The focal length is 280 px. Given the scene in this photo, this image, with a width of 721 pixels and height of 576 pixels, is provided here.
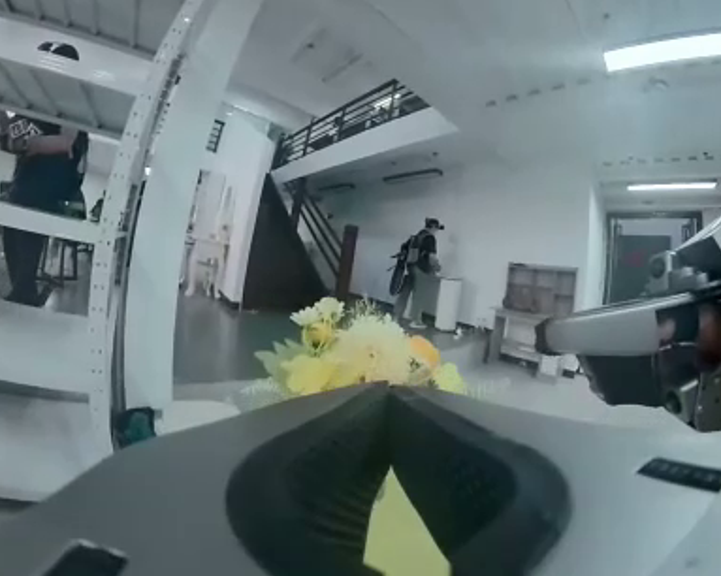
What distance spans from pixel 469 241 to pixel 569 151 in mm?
1883

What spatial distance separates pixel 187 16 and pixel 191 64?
47.2 centimetres

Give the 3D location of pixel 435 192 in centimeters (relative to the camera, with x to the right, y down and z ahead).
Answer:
(123.1, -155.2, 434.9)

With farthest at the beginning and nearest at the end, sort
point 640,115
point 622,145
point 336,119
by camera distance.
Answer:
point 336,119, point 622,145, point 640,115

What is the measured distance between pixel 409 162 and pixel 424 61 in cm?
260.1

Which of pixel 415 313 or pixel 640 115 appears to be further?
pixel 415 313

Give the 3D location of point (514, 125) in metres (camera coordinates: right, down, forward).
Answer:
(1.774, -1.850, 2.616)

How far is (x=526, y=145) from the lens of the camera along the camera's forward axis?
2.995 m

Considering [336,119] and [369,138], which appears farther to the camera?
[336,119]

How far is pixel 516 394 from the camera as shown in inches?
96.89

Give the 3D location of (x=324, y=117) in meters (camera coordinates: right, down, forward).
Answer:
(-0.849, -3.606, 5.381)

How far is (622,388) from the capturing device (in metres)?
0.158

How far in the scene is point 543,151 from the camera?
3001mm

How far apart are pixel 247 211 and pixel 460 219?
2993 millimetres

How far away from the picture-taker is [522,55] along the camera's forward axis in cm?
159.1

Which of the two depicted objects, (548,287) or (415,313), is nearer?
(548,287)

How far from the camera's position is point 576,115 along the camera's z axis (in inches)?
82.88

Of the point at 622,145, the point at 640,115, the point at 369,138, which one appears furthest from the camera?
the point at 369,138

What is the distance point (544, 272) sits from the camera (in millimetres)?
3080

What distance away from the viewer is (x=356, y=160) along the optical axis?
14.185 ft

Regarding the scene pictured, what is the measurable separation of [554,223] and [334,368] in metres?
3.785

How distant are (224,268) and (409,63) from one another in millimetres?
3272

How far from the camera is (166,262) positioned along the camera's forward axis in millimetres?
1135
